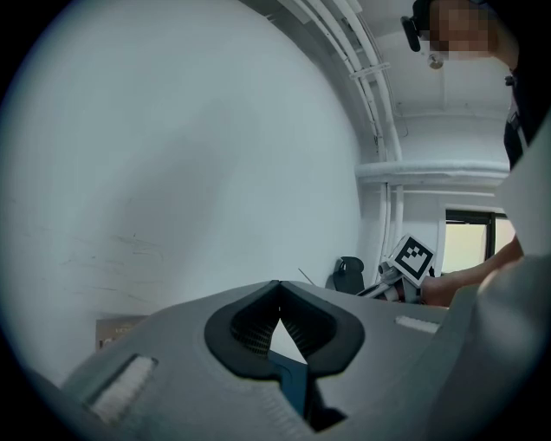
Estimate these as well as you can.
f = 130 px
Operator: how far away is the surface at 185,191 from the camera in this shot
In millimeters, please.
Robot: Estimated at 314 millimeters.
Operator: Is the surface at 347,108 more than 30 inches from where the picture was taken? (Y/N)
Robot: Y
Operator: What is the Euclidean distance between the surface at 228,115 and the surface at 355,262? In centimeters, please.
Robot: Around 143.4 centimeters, point to point.
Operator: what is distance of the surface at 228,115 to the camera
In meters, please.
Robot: That's 0.364 meters.
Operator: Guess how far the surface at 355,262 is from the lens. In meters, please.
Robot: 1.120 meters or so.
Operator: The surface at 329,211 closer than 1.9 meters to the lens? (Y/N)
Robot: Y
